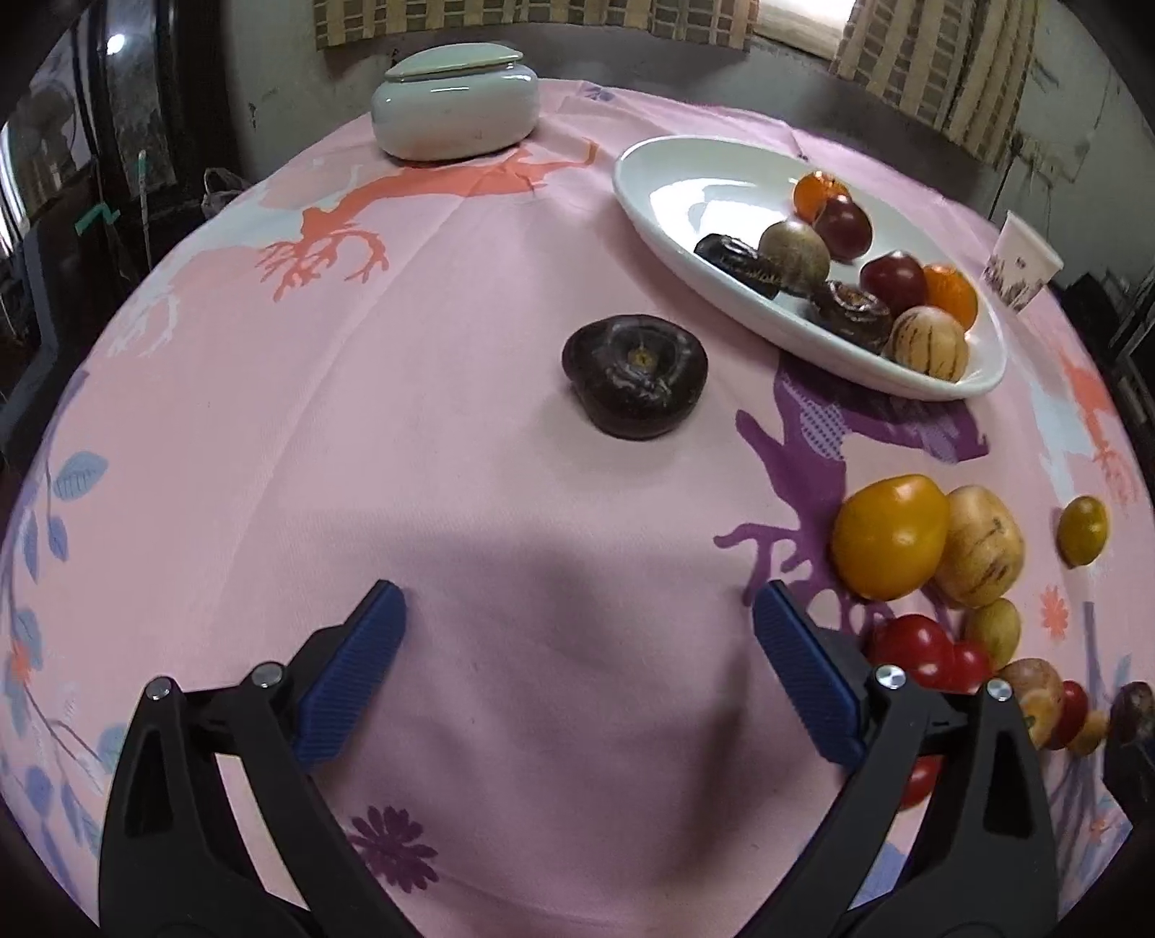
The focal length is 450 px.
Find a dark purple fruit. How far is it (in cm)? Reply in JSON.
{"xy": [635, 372], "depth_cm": 13.9}
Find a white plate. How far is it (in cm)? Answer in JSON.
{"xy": [683, 190], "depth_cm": 23.7}
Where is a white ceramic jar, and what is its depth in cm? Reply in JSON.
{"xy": [467, 99], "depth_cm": 22.9}
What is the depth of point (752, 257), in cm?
16.2
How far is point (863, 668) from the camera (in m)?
0.07
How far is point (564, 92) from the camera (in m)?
0.37
